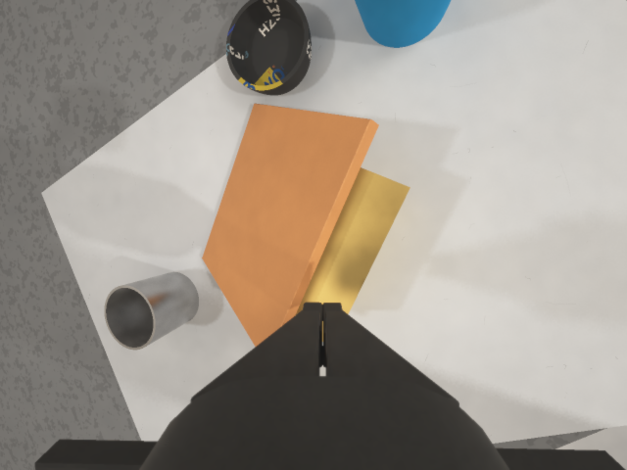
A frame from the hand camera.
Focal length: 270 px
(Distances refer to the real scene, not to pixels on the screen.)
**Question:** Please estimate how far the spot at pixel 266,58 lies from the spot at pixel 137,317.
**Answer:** 257 millimeters

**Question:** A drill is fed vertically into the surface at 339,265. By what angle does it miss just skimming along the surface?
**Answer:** 90 deg

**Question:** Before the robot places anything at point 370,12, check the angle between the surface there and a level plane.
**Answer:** 82 deg

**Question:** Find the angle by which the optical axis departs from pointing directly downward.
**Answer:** 17 deg

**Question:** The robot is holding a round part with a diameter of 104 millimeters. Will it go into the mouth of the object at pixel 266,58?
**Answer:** nope

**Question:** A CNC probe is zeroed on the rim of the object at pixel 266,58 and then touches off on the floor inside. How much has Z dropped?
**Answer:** 17 millimeters

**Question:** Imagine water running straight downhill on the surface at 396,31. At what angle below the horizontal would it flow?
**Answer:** 82 deg

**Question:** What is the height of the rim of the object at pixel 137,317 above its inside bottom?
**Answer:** 48 millimeters

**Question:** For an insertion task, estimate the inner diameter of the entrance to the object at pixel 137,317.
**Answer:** 51 millimeters

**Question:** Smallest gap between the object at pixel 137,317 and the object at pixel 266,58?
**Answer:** 179 millimeters

